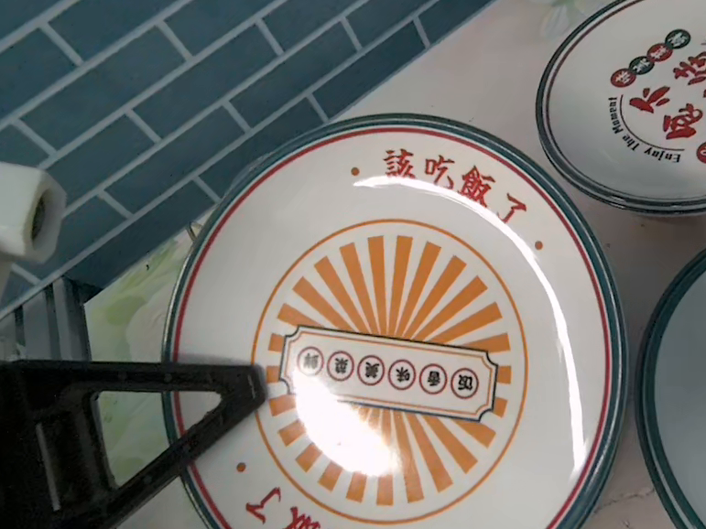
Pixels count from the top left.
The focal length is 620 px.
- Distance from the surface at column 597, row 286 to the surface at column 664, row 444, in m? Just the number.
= 0.102
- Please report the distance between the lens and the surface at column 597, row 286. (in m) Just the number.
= 0.218
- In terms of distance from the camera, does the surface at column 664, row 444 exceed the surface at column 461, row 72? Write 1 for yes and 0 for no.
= 0
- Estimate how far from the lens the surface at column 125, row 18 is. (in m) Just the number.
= 0.517
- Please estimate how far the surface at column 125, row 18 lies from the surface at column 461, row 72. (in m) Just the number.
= 0.263
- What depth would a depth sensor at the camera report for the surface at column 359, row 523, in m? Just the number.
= 0.251
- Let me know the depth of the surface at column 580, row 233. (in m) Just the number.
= 0.221
